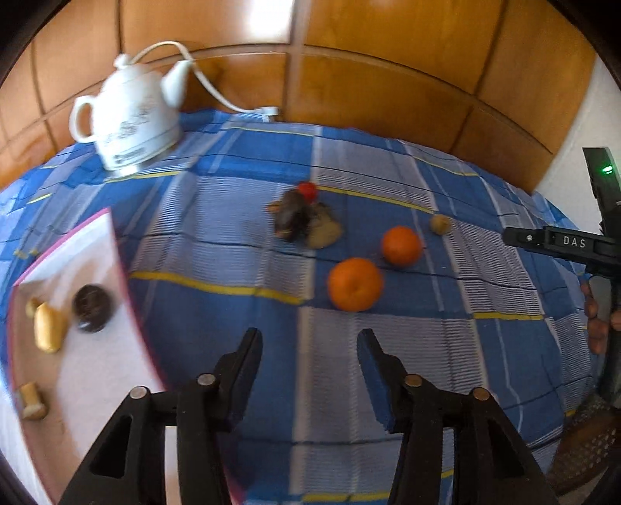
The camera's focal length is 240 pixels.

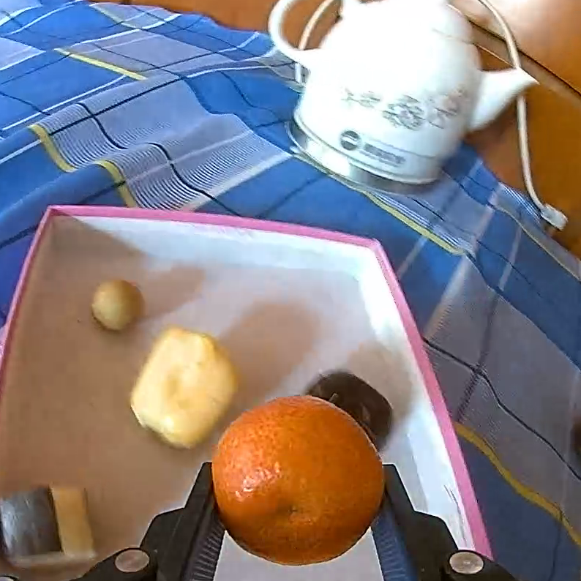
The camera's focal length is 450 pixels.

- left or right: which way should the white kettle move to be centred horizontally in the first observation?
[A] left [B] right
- B
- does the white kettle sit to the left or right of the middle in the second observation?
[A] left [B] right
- B
